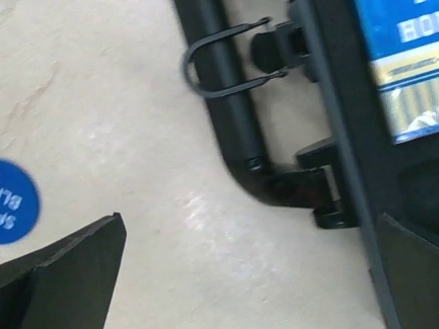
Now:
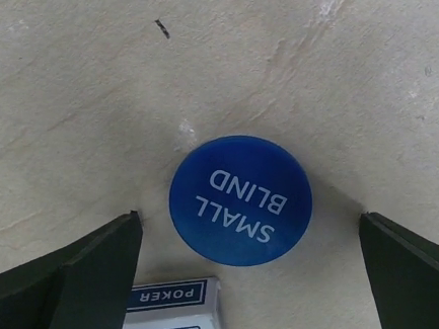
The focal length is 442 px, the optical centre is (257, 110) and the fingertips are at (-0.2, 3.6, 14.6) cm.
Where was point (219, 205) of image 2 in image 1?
out of view
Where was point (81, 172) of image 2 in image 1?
out of view
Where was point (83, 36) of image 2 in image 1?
out of view
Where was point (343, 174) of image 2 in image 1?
[56, 185]
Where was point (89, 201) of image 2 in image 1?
out of view
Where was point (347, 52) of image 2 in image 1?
[52, 110]
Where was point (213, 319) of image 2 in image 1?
out of view
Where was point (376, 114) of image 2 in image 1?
[72, 148]
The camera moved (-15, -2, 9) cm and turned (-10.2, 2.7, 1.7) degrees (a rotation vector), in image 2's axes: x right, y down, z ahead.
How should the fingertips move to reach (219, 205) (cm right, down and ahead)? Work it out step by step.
Match in image 1: out of view, so can't triangulate
Estimated depth ≈ 15.0 cm
Right of the camera = (x - centre x) · depth / focal length = (219 - 257) · 15.0 / 442 = -1.3 cm
Down from the camera = (y - centre y) · depth / focal length = (205 - 110) · 15.0 / 442 = 3.2 cm
Offset = (right, down, depth) - fingertips = (-1.3, 3.2, 15.0) - (-0.2, 3.6, 14.6) = (-1.1, -0.4, 0.4) cm
Between the fingers? maybe
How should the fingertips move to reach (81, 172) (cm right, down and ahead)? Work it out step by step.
Match in image 1: out of view, so can't triangulate
Estimated depth ≈ 15.2 cm
Right of the camera = (x - centre x) · depth / focal length = (81 - 257) · 15.2 / 442 = -6.1 cm
Down from the camera = (y - centre y) · depth / focal length = (172 - 110) · 15.2 / 442 = 2.1 cm
Offset = (right, down, depth) - fingertips = (-6.1, 2.1, 15.2) - (-0.2, 3.6, 14.6) = (-5.9, -1.5, 0.6) cm
Between the fingers? no
